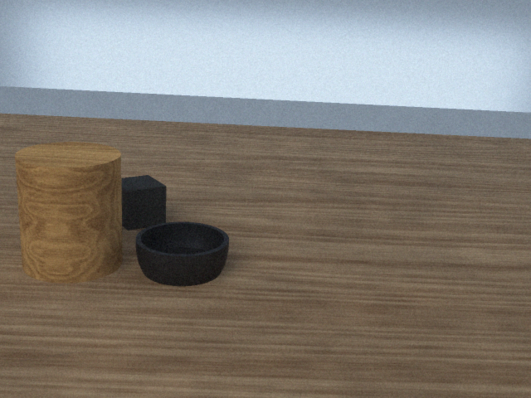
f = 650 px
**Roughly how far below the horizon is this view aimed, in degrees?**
Approximately 18 deg

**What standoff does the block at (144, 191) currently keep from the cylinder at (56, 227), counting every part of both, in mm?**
Approximately 34 mm

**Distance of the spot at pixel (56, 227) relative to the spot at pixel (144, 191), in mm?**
Approximately 108 mm

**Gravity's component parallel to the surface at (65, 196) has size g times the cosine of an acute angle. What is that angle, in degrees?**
Approximately 0 deg

